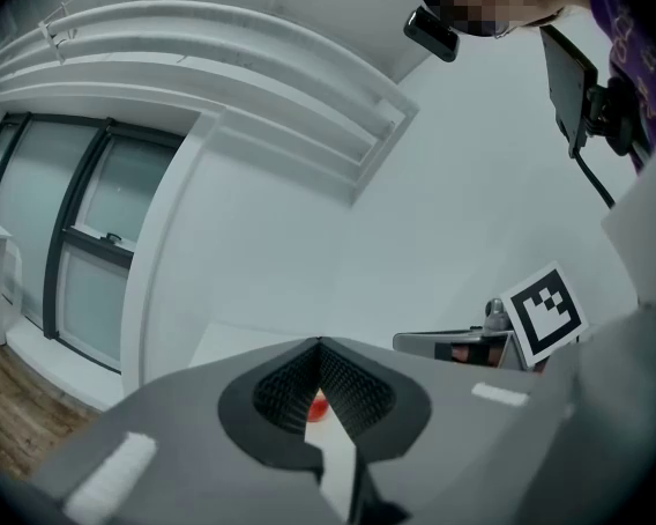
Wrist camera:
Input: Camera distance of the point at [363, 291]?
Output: 81.3 cm, roughly.
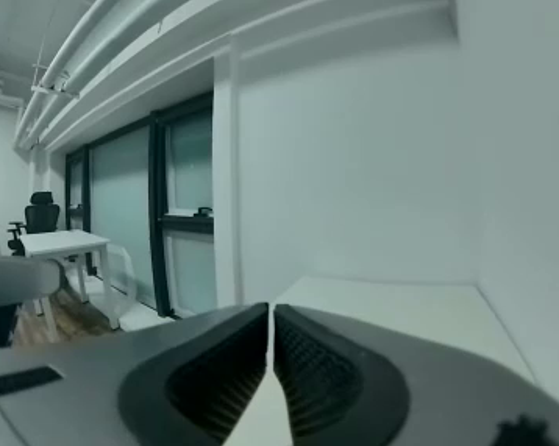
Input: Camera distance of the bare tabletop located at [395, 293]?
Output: 66.9 cm, roughly.
